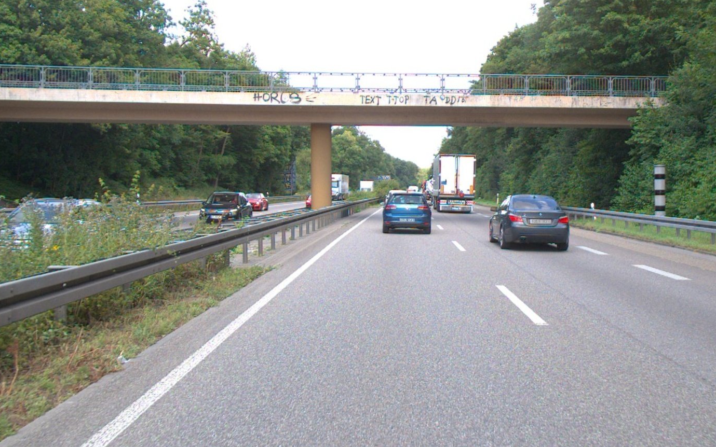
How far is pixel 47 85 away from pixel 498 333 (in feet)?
143

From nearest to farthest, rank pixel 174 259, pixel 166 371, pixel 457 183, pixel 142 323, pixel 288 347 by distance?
1. pixel 166 371
2. pixel 288 347
3. pixel 142 323
4. pixel 174 259
5. pixel 457 183

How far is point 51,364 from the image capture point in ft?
23.1

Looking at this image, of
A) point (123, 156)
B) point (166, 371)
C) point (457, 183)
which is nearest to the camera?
point (166, 371)

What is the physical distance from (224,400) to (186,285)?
6.50m

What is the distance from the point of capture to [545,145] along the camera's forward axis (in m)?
73.4

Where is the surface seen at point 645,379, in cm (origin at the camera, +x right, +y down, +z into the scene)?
(236, 122, 681)

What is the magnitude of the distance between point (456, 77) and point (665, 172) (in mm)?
11325

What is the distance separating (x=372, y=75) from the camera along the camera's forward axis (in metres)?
41.0

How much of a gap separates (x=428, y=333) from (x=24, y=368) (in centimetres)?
400

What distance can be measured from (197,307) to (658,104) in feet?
116

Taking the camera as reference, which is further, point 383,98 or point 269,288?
point 383,98

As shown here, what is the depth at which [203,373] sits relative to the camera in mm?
7035

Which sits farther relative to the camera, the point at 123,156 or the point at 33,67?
the point at 123,156

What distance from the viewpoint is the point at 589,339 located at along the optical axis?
8.82 meters

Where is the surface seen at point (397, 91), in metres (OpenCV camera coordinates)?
(1.97, -6.26, 41.29)

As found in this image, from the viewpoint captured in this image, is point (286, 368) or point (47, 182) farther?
point (47, 182)

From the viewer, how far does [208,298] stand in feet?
37.7

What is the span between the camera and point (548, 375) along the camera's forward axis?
7020 millimetres

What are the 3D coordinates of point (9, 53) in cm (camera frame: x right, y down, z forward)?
(-1883, -881, 4624)

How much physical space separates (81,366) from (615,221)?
2962 cm

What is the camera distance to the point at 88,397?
6154 mm

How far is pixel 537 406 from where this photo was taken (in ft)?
19.9
